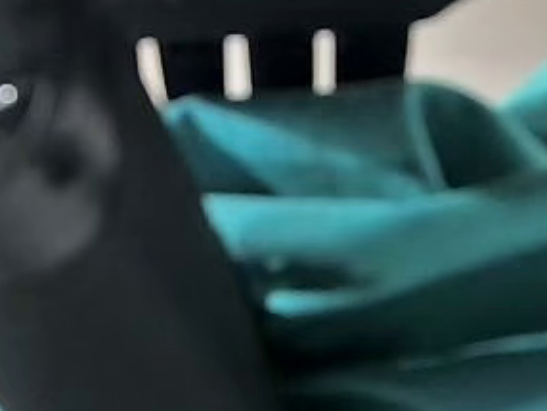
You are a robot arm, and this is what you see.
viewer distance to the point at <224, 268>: 78 mm
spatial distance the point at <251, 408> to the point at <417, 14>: 59 mm
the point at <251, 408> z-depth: 86 mm
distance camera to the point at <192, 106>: 110 mm
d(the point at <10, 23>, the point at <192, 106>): 55 mm
